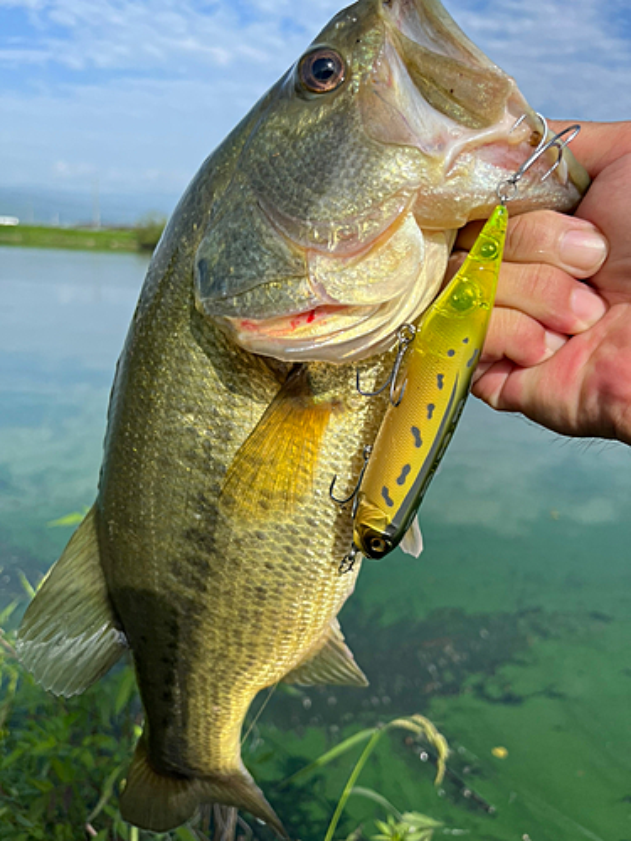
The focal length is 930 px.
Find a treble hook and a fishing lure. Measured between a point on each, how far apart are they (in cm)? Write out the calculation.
Treble hook: at (396, 367), depth ≈ 28.6 cm
Fishing lure: at (431, 387), depth ≈ 28.2 cm
Gap across the image ≈ 1.2 cm
Depth gap = 28.6 − 28.2 = 0.4 cm
Total distance = √(gap across the image² + depth gap²) = √(1.2² + 0.4²) = 1.3 cm
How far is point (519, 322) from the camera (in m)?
0.342
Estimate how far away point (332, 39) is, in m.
0.286
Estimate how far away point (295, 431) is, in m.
0.309
